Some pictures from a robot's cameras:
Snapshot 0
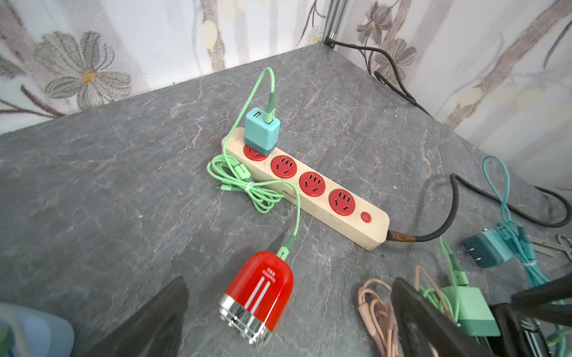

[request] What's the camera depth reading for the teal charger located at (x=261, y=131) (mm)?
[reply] Approximately 243 mm.
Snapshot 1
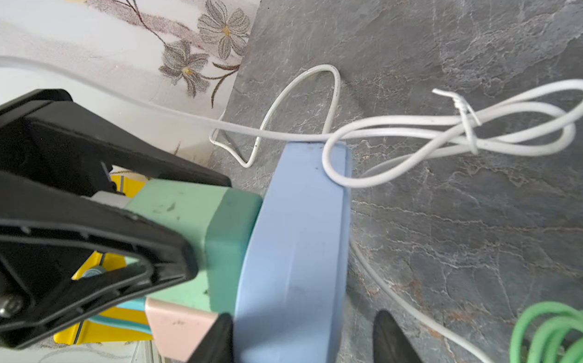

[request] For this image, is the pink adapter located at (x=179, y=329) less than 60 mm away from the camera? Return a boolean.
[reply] False
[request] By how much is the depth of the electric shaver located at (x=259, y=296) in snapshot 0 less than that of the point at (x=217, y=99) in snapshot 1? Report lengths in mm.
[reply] 465 mm.
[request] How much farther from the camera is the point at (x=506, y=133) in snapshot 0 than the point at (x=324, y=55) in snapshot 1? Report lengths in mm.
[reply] 141 mm.
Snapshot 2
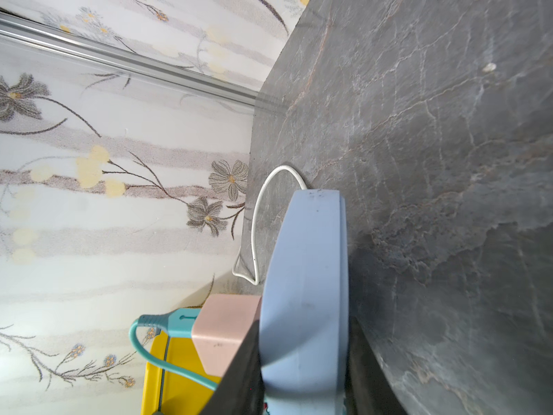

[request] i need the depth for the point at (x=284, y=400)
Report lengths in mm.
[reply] Approximately 74 mm.
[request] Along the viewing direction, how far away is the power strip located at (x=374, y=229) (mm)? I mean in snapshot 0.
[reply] Approximately 248 mm.
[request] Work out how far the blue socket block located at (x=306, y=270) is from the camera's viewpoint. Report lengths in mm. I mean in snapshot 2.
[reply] Approximately 78 mm.
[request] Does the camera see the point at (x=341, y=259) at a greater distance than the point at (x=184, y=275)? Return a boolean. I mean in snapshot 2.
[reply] False
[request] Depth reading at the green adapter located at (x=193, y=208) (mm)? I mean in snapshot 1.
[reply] Approximately 102 mm.
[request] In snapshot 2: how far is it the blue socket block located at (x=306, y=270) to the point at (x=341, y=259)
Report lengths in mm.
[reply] Approximately 12 mm.
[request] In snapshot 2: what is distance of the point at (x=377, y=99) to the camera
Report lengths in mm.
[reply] Approximately 151 mm.
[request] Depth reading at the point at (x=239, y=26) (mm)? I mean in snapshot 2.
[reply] Approximately 413 mm.
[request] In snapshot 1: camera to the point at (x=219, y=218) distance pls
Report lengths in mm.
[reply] Approximately 100 mm.
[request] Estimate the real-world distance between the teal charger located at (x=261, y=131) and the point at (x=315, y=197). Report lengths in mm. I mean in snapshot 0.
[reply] Approximately 103 mm.
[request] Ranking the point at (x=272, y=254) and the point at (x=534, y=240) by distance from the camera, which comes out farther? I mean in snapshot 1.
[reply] The point at (x=534, y=240).
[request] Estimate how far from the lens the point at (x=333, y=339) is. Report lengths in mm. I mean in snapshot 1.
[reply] Approximately 74 mm.
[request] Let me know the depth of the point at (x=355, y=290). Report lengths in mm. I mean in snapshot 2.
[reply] Approximately 156 mm.
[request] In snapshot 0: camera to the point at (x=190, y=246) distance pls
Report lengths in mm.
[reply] Approximately 221 mm.
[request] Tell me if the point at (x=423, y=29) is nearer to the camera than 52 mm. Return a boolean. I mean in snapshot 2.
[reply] False
